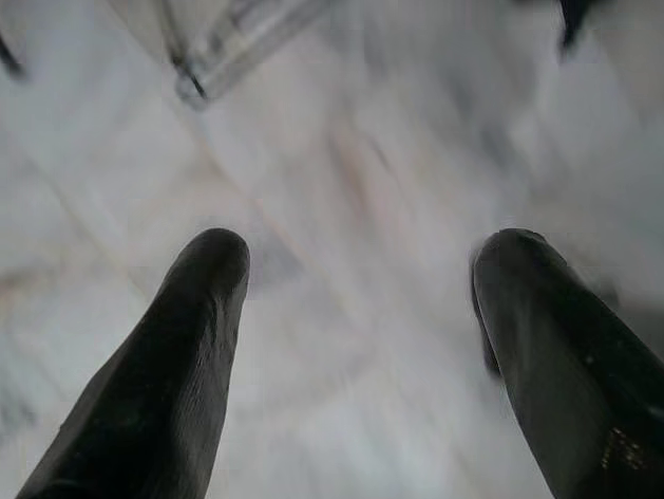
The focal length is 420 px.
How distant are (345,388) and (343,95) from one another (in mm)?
427

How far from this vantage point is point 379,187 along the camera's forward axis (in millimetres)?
610

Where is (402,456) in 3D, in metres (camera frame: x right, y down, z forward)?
(0.102, 0.297, 0.604)

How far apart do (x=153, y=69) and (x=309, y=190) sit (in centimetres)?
33.6

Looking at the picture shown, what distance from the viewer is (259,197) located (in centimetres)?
64.0

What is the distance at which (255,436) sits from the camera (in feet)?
2.122

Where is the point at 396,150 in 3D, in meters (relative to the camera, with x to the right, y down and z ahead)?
(0.092, -0.141, 0.606)

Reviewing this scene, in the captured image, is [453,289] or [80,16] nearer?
[453,289]

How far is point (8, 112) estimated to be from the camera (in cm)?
79.9

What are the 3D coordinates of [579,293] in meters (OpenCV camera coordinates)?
(0.043, 0.008, 0.073)

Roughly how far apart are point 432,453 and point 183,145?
0.594m

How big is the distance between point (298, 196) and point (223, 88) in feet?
0.666

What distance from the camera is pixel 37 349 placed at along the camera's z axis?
0.743 meters

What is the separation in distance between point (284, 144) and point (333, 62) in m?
0.137

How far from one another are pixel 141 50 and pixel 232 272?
2.474ft

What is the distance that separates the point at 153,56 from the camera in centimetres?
68.6

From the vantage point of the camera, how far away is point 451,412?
0.594 metres

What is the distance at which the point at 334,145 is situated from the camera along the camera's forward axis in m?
0.620

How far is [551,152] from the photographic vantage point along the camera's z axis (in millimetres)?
572

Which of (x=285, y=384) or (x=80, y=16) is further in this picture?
(x=80, y=16)
